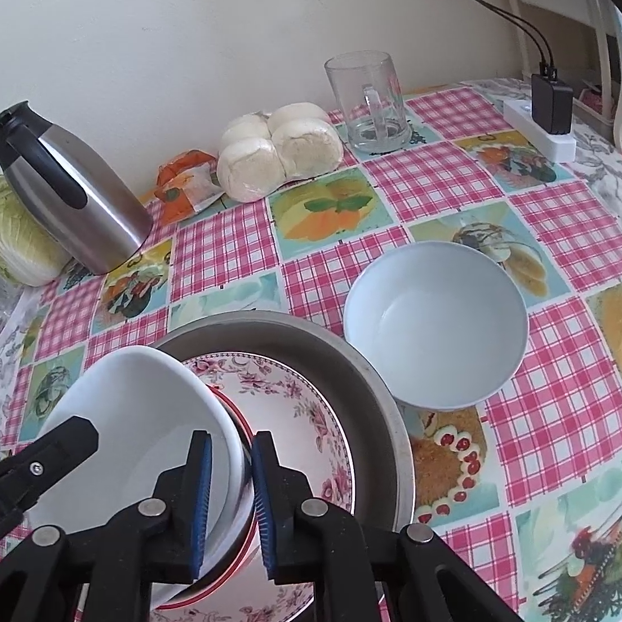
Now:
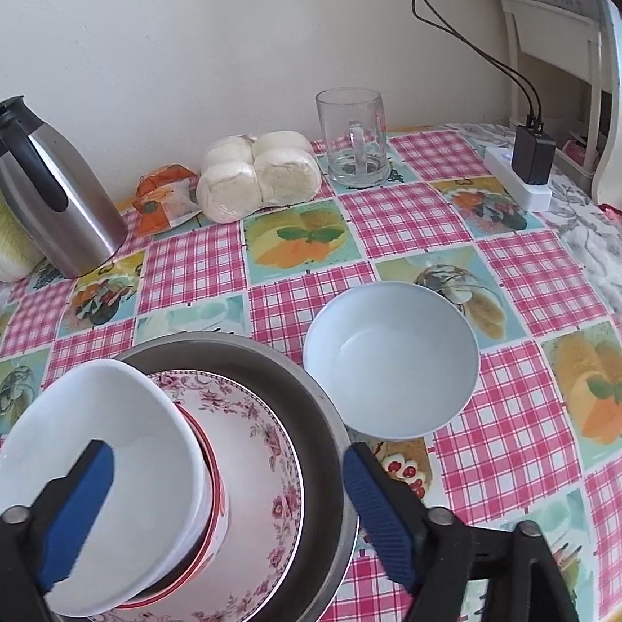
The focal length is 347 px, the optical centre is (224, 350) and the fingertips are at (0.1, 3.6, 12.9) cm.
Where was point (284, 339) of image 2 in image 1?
[323, 313]
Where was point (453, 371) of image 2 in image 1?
[500, 332]
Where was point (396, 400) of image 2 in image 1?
[443, 367]
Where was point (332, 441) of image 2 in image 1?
[381, 415]
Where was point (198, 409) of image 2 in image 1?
[238, 393]
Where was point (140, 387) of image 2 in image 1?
[171, 372]
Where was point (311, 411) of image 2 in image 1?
[356, 384]
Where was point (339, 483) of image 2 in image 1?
[391, 461]
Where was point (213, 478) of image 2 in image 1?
[254, 463]
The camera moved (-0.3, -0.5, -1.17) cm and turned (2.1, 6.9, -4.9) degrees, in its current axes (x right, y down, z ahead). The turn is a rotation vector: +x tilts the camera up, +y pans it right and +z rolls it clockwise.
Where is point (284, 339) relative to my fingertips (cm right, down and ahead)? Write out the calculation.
In image 1: (323, 313)
Lens distortion: small
Without the rotation = (323, 313) rotated by (-2.1, -6.9, 4.9) degrees = (281, 333)
Parallax in y = 333 - 339 = -6 px, too small to triangulate
Depth by eye: about 29.2 cm
Right of the camera = (x - centre x) * depth / focal length = (284 - 224) * 29.2 / 347 = 5.0 cm
Down from the camera = (y - centre y) * depth / focal length = (339 - 350) * 29.2 / 347 = -0.9 cm
From the fingertips = (right, down, depth) - fingertips = (5.0, -0.9, 29.2) - (0.1, 3.6, 12.9) = (4.9, -4.5, 16.3) cm
Would closing now pinch that exact spot? no
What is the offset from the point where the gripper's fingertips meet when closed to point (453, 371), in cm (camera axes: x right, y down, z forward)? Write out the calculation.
In image 1: (500, 332)
Lens distortion: too large to triangulate
Depth by eye: about 18.8 cm
Right of the camera: about 14.7 cm
Down from the camera: about 1.3 cm
From the fingertips = (right, down, depth) - fingertips = (14.7, 1.3, 18.8) - (0.1, 3.6, 12.9) = (14.6, -2.3, 5.9) cm
Would closing now pinch that exact spot? no
